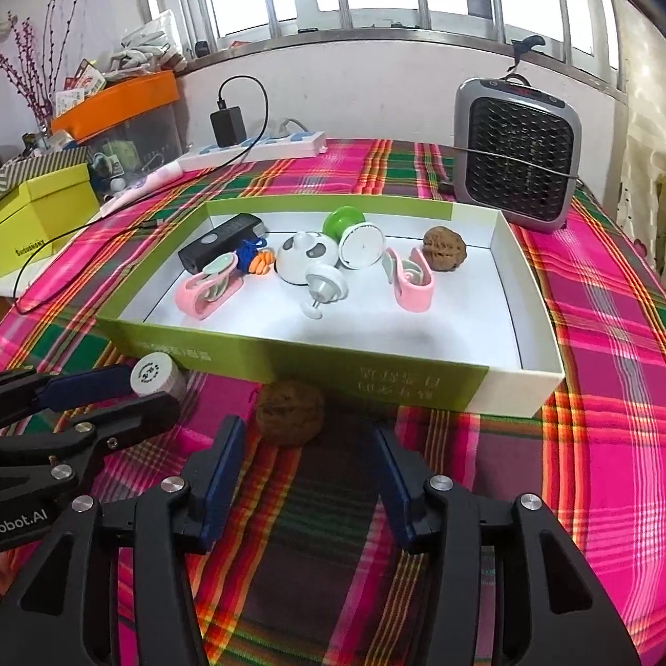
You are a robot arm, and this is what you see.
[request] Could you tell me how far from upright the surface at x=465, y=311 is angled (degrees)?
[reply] 89
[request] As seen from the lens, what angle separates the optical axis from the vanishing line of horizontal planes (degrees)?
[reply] 48
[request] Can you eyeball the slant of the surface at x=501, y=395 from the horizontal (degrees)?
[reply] 90
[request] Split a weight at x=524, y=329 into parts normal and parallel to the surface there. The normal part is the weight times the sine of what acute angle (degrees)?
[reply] 3
